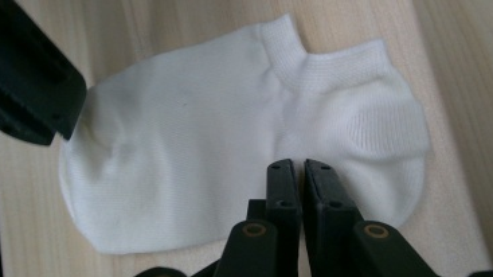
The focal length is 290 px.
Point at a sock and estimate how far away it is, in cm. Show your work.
Pixel: (206, 135)
Opposite edges: (59, 150), (422, 112)
Apparent span = √((422 − 59)² + (150 − 112)²) = 365 px
Physical span ≈ 15.9 cm
Distance from the camera = focal length × physical span / apparent span = 290 × 15.9 / 365 = 12.6 cm
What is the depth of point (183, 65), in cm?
13.1
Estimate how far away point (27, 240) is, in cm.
13.4
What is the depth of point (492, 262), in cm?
10.5
